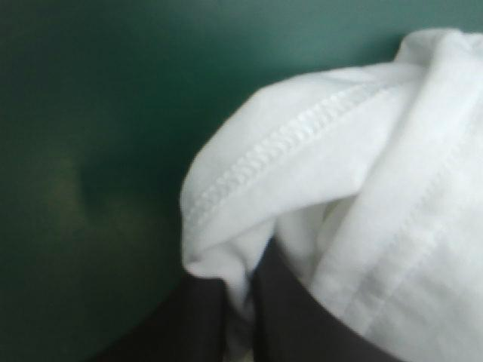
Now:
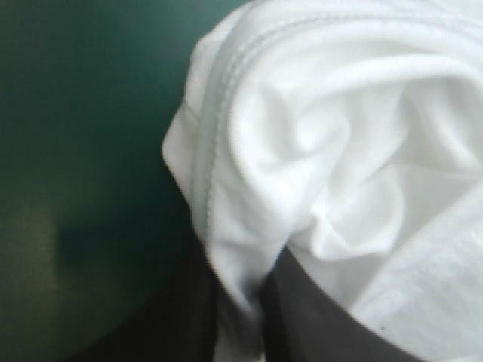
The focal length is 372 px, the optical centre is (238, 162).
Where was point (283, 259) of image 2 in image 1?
on the gripper
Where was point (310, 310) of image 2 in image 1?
on the gripper
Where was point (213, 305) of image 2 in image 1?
on the gripper
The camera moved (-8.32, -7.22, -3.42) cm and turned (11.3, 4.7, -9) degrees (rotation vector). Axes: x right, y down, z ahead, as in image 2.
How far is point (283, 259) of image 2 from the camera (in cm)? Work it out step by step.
Match in image 1: it moves with the camera, so can't triangulate
Depth ≈ 9.7 cm
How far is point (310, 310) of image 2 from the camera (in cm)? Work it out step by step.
Match in image 1: it moves with the camera, so can't triangulate
Depth ≈ 7.5 cm
